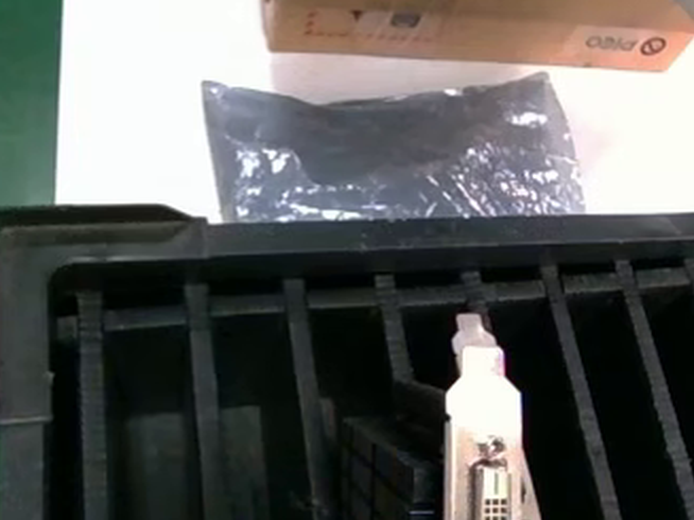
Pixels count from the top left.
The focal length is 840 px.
Operator: depth from camera for the spot at pixel (117, 302)
Robot: ~13.2 inches
Operator: From the camera, how far is the spot at pixel (478, 257)?
Robot: ~14.1 inches
Operator: Estimate the distance that separates the spot at pixel (281, 37) and the spot at pixel (117, 302).
Robot: ~10.7 inches
Operator: How far does the spot at pixel (128, 344) lie from the point of view of this shot?
Robot: ~13.5 inches
Operator: Report the depth value at the spot at pixel (189, 347).
Robot: ~13.1 inches
Operator: Estimate how far the spot at pixel (478, 257) lies from the spot at pixel (540, 306) in the physical scene.
Robot: ~1.6 inches
Operator: Please give distance of the spot at pixel (521, 226) from the spot at pixel (189, 347).
Robot: ~5.8 inches
